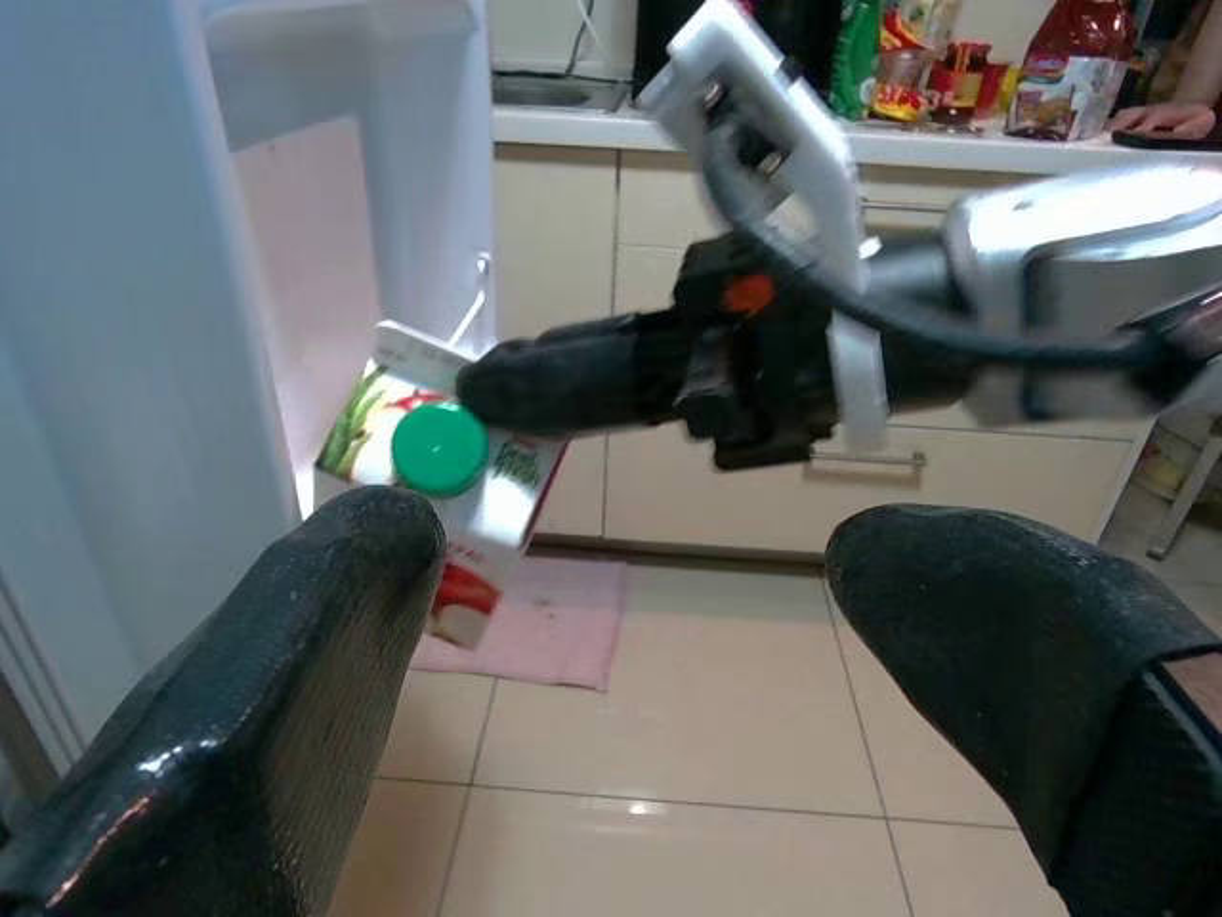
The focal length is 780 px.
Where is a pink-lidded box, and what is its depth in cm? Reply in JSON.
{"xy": [405, 430], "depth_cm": 21.7}
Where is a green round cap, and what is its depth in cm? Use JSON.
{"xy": [440, 444], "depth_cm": 21.8}
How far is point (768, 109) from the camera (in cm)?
15.7
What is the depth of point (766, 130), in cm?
15.9
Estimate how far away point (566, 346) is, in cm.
21.1
